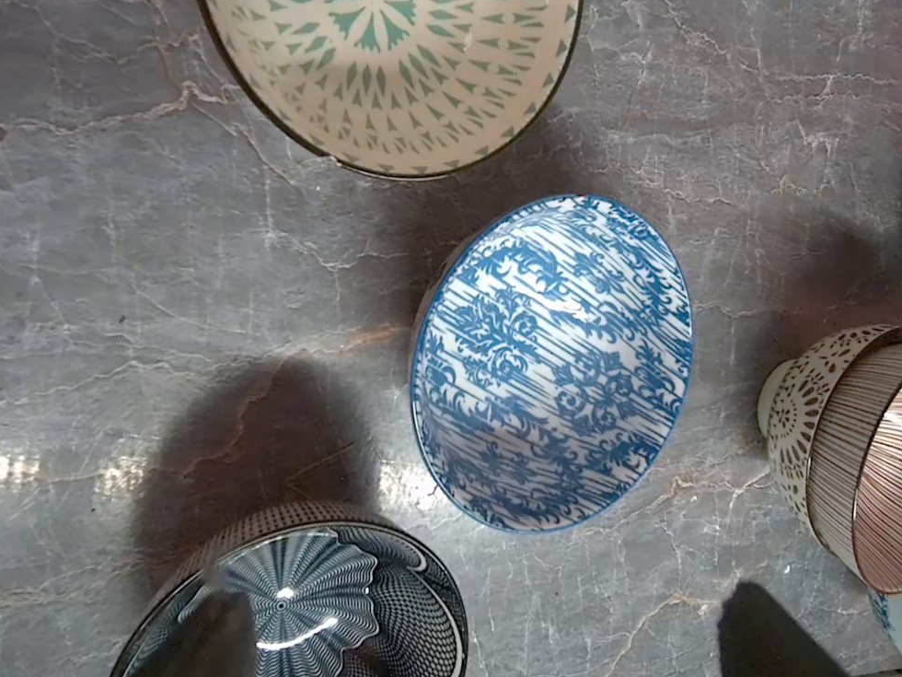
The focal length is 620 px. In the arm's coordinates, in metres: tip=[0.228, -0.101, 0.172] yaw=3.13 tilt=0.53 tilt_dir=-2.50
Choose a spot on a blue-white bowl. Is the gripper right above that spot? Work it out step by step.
Blue-white bowl: at (555, 325)
Going straight down, the gripper lands at: (306, 341)
Gap right in the picture ≈ 0.105 m
Gap up in the picture ≈ -0.002 m
Picture right, in the arm's axes = (cos(yaw), sin(yaw)) = (cos(3.13), sin(3.13)) = (-1.000, 0.012)
Picture up, in the arm's axes = (-sin(yaw), cos(yaw)) = (-0.012, -1.000)
Move = gap right × picture right + gap up × picture up = 0.105 × (-1.000, 0.012) + (-0.002) × (-0.012, -1.000) = (-0.105, 0.003) m
New position = tip + move = (0.228, -0.101) + (-0.105, 0.003) = (0.123, -0.098) m
Distance to move = √((-0.105)² + 0.003²) = 0.105 m
Lined up (within 0.02 m)? 0.105 ≥ 0.02, so no
